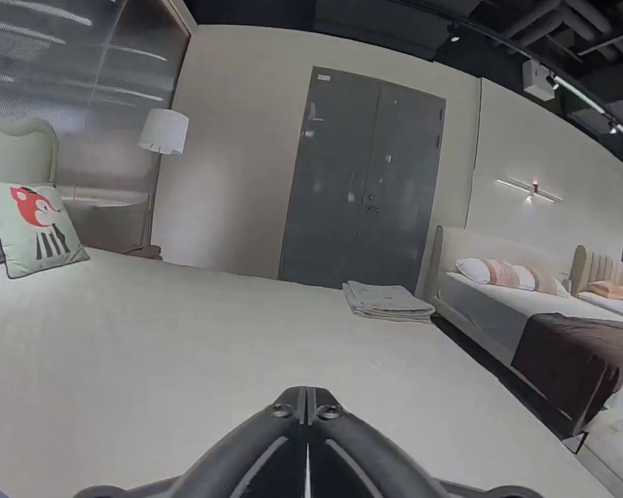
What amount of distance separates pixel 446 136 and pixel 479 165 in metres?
0.484

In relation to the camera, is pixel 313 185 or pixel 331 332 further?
pixel 313 185

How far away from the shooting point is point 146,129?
6.226ft

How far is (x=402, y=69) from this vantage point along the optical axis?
268.1 centimetres

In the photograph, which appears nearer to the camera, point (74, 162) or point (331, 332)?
point (331, 332)

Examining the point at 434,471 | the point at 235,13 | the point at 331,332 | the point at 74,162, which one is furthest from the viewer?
the point at 235,13

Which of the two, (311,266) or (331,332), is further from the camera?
(311,266)

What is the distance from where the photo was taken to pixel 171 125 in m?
1.934

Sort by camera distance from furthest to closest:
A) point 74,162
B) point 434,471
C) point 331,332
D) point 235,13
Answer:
point 235,13 > point 74,162 > point 331,332 > point 434,471

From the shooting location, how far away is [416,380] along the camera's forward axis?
58.0 cm

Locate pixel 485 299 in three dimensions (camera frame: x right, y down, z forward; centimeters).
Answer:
(129.5, 36.3, 192.8)

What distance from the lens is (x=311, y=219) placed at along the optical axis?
2837 millimetres

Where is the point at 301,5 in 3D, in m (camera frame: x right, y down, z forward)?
(-0.115, -2.688, 2.530)

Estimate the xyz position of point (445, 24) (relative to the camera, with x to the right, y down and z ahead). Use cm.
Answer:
(120.3, -207.0, 199.8)

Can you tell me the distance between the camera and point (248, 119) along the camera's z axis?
2.682 m

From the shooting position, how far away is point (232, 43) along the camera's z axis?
2564mm

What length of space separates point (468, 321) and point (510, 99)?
9.002ft

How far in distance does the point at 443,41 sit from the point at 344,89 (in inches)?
45.69

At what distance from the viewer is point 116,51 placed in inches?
60.24

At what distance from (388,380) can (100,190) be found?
2.252 meters

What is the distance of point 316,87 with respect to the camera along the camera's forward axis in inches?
105.25

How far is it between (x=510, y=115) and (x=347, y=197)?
2.282 m

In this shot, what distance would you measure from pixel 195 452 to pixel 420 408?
0.396m
